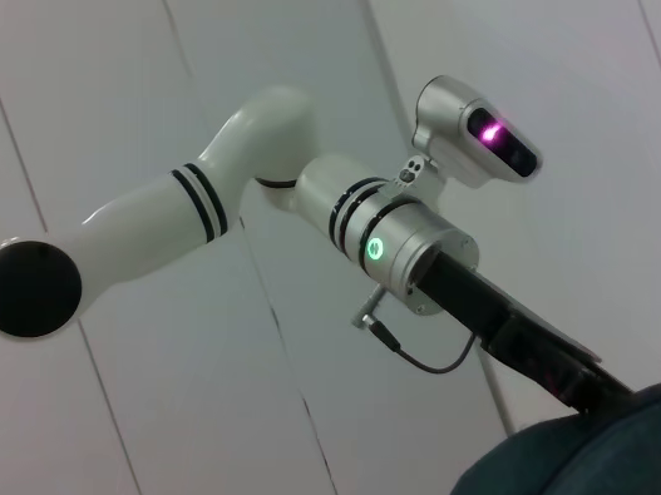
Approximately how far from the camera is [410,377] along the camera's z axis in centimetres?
168.3

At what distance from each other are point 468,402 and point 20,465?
0.96 m

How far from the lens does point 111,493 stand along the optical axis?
5.314 feet

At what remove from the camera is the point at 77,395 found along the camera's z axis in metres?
1.63

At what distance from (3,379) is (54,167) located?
0.46 meters

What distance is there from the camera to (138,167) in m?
1.66

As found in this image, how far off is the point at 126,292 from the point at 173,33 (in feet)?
1.89

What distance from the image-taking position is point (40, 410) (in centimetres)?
162.3

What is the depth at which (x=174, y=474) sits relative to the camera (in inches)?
64.35

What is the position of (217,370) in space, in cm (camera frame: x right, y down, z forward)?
(-24.6, 26.8, 165.5)

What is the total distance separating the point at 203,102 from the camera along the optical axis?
5.463ft

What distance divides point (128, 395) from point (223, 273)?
1.079 feet

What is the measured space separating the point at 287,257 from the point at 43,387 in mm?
588

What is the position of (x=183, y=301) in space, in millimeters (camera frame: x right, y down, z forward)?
(-320, 118, 1658)

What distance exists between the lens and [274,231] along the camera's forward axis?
5.493ft

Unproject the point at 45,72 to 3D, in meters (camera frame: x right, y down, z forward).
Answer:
(-0.616, -0.380, 1.648)

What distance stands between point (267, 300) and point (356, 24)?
63.6 centimetres

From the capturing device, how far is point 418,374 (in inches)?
66.30
